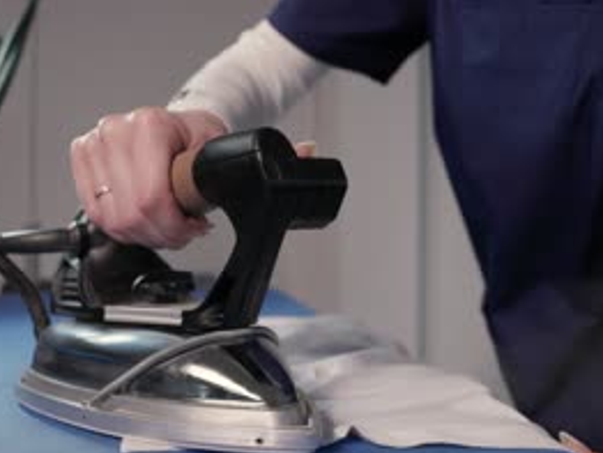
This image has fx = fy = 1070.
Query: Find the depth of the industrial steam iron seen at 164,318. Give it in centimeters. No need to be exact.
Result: Maybe 69 cm.
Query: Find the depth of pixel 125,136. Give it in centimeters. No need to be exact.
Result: Maybe 72 cm.
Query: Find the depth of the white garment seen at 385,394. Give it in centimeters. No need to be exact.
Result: Maybe 74 cm.
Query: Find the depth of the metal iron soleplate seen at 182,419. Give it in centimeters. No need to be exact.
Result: Maybe 63 cm.
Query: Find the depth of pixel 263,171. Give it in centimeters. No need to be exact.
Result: Maybe 63 cm.
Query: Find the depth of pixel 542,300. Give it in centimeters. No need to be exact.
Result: Maybe 98 cm.
